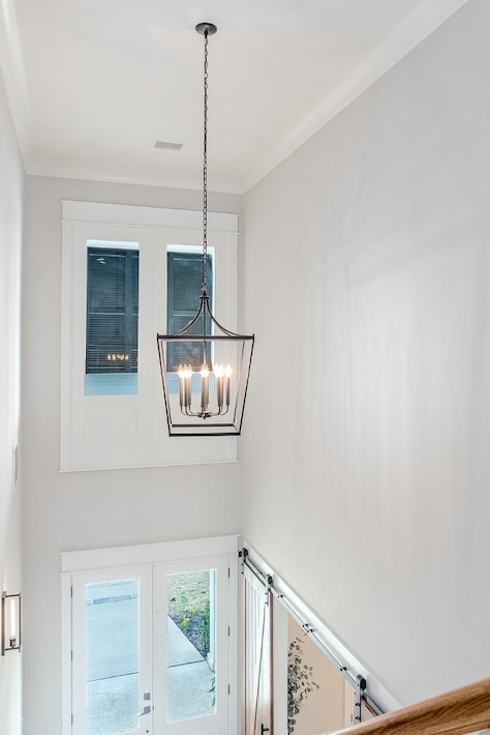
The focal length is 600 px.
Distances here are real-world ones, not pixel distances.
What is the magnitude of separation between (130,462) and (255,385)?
122cm

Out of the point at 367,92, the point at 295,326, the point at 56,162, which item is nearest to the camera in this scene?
the point at 367,92

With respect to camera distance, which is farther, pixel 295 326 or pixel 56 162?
pixel 56 162

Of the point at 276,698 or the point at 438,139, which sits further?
the point at 276,698

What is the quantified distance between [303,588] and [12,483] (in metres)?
1.90

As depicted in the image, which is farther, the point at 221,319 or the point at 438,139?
the point at 221,319

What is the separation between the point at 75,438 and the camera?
15.8 feet

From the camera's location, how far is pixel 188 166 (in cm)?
471

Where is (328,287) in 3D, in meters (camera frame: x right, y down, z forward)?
(0.48, -0.46, 3.44)

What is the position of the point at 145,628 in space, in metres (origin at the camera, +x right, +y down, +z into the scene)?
(-0.83, 2.18, 5.08)

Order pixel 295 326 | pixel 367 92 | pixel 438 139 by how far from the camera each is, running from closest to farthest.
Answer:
pixel 438 139, pixel 367 92, pixel 295 326

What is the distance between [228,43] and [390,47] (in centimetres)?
76

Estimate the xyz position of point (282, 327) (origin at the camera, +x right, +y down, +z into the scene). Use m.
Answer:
(0.26, -0.28, 4.17)

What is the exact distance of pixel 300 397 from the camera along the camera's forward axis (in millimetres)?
3882

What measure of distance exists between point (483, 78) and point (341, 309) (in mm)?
1384

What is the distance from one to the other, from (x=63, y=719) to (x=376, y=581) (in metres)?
3.26

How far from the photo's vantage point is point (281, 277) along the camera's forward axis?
4197 millimetres

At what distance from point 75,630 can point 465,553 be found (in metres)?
3.66

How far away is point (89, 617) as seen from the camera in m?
4.94

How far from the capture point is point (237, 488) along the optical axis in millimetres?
5229

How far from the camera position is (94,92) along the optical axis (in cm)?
346

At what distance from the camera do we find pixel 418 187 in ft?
8.35

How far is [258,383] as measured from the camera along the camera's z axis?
465cm
